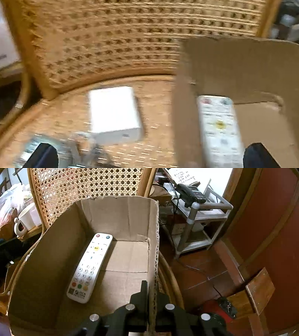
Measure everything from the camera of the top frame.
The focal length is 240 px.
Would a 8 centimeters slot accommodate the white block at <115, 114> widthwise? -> yes
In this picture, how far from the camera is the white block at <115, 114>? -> 27.2 centimeters
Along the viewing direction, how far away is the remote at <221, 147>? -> 24.5 centimeters
